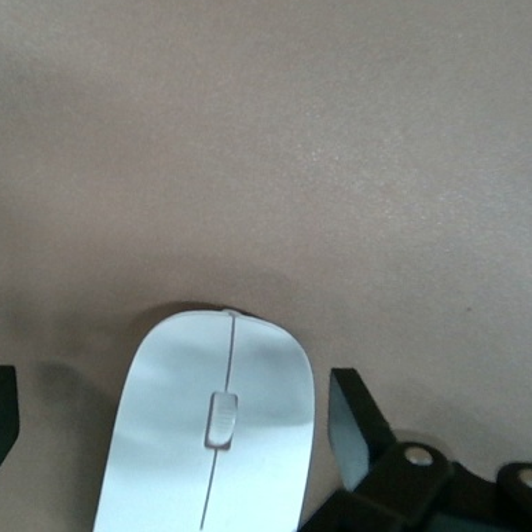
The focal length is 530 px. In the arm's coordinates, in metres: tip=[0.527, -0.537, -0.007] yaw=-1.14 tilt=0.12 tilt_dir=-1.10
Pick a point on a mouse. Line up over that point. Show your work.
Mouse: pixel (211, 446)
Going straight down, the gripper lands at: (174, 409)
Gap right in the image: about 0.008 m
Gap up in the image: about 0.005 m, after correcting for the viewing angle (in raw pixels, the point is below the landing spot)
Image right, in the arm's axes = (cos(yaw), sin(yaw)) = (cos(-1.14), sin(-1.14)) = (0.418, -0.909)
Image up, in the arm's axes = (-sin(yaw), cos(yaw)) = (0.909, 0.418)
Move = gap right * image right + gap up * image up = 0.008 * (0.418, -0.909) + 0.005 * (0.909, 0.418) = (0.008, -0.005) m
Target = tip + move = (0.527, -0.537) + (0.008, -0.005) = (0.535, -0.542) m
Distance to move = sqrt(0.008^2 + (-0.005)^2) = 0.009 m
Lined up to begin with (within 0.02 m)? 0.009 < 0.02, so yes
